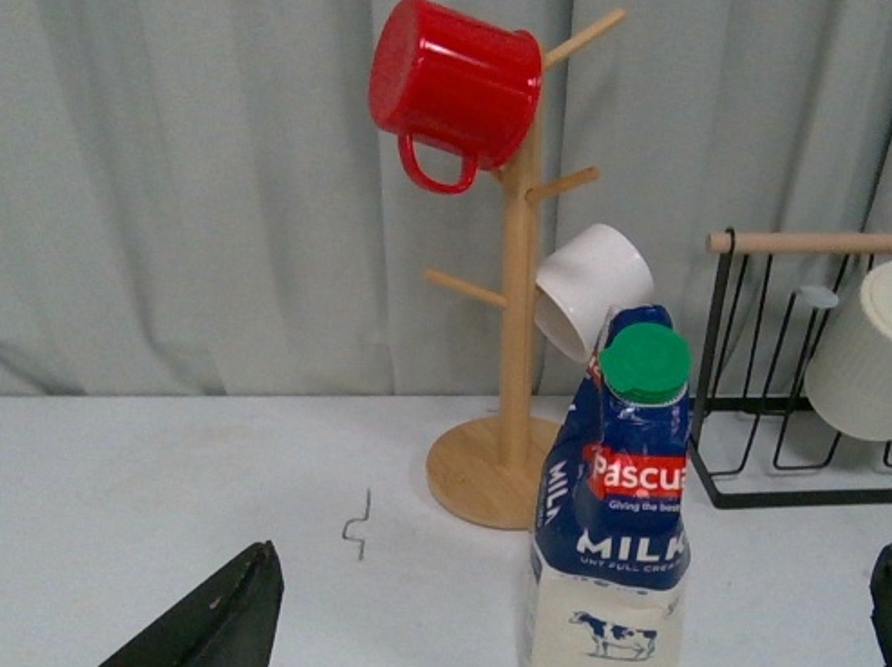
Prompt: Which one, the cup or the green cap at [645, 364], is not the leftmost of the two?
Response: the green cap

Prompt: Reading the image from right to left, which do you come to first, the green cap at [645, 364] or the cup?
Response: the green cap

